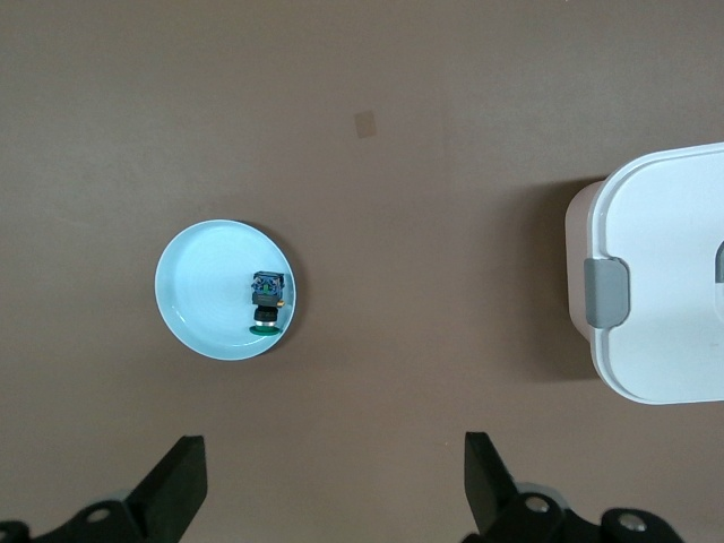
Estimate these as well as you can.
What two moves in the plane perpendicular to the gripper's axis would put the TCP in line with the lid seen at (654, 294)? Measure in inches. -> 10.6in to the right / 1.0in up
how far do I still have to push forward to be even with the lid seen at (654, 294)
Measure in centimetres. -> 23.0cm
